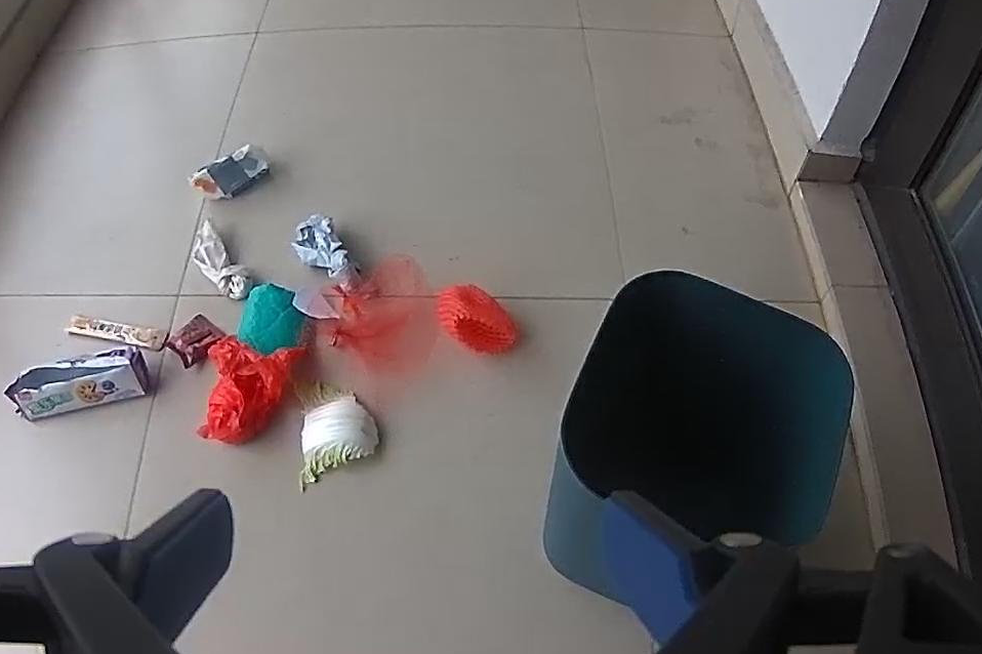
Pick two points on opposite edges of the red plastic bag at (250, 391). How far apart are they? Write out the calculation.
True size ≈ 10.0 cm
Edges: (244, 441), (256, 353)
Size in the image = √((256 − 244)² + (441 − 353)²) = 89 px
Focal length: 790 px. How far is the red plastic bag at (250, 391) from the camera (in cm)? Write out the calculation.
Depth = focal length × true size ÷ size in the image = 790 × 10.0 ÷ 89 = 88.8 cm
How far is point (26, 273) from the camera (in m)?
1.006
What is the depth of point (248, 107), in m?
1.167
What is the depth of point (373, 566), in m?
0.789
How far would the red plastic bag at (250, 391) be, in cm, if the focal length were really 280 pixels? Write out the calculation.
Depth = focal length × true size ÷ size in the image = 280 × 10.0 ÷ 89 = 31.5 cm
